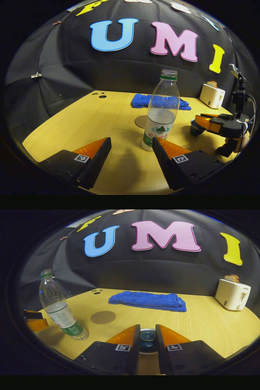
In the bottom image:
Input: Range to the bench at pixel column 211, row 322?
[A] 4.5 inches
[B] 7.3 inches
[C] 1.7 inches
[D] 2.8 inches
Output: [B]
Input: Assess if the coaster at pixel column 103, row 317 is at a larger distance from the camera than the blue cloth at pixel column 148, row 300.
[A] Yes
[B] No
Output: [B]
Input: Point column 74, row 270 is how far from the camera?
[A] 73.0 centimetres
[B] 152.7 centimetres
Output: [A]
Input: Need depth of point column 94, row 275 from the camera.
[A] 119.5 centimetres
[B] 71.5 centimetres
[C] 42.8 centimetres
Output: [B]
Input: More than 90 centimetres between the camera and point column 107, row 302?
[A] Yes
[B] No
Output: [B]
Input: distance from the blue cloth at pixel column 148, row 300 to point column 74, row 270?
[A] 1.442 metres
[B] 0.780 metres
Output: [B]
